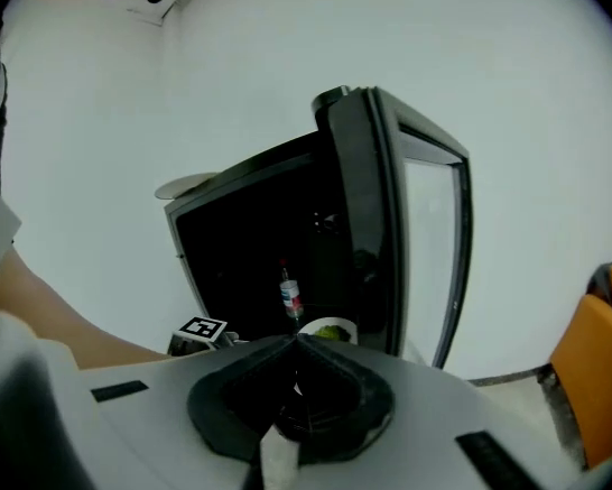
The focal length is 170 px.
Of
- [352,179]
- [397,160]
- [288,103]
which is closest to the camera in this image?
[397,160]

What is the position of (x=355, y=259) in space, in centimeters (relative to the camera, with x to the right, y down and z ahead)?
(4.2, 1.2, 14.0)

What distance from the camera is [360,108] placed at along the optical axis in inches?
3.74

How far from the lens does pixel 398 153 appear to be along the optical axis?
96mm

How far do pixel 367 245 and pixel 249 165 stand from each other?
0.547 feet

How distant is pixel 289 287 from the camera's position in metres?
0.544

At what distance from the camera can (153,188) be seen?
0.605 m

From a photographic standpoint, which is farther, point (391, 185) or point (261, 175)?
point (261, 175)

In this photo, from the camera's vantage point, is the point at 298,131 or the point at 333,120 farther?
the point at 298,131

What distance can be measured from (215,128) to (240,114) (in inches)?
5.13

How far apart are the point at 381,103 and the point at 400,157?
0.037 metres

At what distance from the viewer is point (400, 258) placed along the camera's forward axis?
111mm

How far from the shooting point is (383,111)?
3.47 inches

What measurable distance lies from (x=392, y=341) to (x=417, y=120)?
0.639 ft

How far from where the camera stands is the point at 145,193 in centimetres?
56.9

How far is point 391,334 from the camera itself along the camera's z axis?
12.8 centimetres

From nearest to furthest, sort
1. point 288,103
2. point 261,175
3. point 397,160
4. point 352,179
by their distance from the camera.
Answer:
point 397,160 → point 352,179 → point 261,175 → point 288,103

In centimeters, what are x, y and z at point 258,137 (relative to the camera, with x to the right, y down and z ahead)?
(-15.9, -37.1, 51.5)

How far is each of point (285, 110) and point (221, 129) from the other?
0.918ft

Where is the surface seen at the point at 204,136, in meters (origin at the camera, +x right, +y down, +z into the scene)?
(-0.421, -0.464, 0.578)

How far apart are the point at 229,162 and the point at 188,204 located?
0.418 meters

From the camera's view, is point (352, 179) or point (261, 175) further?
point (261, 175)

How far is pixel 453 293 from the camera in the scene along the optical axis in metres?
0.341
